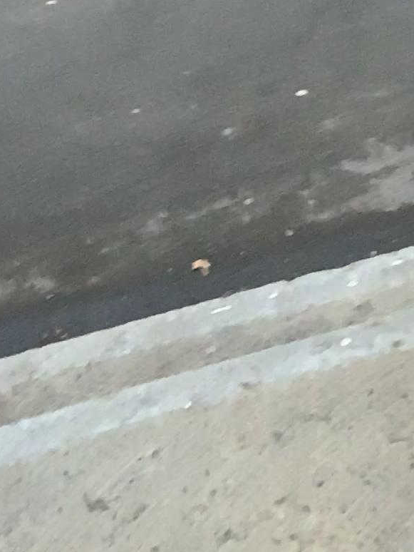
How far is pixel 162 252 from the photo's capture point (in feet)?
8.01

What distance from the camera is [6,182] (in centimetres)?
269

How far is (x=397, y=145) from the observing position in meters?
2.77

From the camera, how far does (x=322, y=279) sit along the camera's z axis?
2.30 metres

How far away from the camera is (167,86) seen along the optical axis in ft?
9.99

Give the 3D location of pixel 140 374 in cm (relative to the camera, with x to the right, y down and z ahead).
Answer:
(-12, 18, 205)

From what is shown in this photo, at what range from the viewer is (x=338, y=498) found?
1.62 metres

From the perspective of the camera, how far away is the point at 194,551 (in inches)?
61.0

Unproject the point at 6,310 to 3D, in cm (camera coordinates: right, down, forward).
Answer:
(-41, 7, 228)

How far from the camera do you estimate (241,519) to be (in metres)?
1.59

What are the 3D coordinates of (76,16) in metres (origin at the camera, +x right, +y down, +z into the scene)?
(-0.39, -0.78, 3.41)

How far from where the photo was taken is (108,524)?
1.59 m
